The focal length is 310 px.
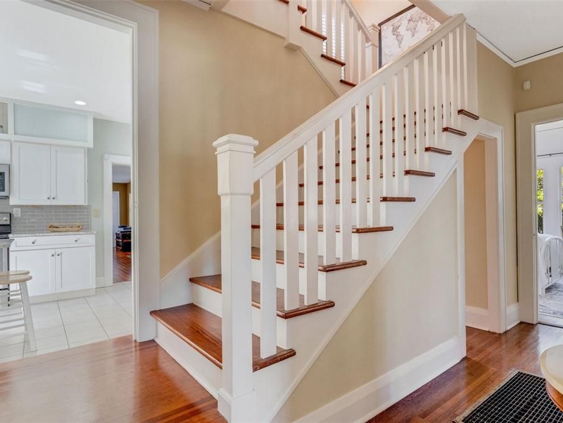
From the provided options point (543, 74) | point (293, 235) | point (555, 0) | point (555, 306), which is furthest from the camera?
point (555, 306)

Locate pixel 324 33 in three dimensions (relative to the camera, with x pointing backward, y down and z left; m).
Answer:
(-3.42, -1.95, -0.48)

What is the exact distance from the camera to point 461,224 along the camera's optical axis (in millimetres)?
2467

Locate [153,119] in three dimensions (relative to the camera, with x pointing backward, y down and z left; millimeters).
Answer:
(-2258, -653, 902)

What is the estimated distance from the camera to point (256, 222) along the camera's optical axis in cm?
274

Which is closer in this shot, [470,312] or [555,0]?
[555,0]

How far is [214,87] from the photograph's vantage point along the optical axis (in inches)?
100

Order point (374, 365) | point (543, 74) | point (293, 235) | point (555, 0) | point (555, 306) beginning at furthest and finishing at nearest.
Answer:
point (555, 306), point (543, 74), point (555, 0), point (374, 365), point (293, 235)

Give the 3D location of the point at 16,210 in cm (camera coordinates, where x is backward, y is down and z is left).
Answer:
(-447, -1, 366)

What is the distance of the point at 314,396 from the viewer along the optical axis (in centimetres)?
156

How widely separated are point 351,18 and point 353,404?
370cm

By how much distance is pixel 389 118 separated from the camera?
1916 millimetres

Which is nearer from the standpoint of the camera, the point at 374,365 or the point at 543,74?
the point at 374,365

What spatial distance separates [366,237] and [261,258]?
714 millimetres

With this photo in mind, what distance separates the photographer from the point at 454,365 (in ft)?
7.64

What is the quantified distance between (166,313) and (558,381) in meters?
2.07

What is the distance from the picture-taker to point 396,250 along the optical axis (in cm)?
197

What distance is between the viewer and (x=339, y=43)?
3.36 m

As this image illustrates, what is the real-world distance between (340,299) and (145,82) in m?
1.95

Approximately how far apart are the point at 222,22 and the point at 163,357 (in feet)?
8.36

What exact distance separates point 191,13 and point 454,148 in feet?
7.61

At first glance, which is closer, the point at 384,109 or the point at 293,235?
the point at 293,235

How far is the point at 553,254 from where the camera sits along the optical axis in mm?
4640
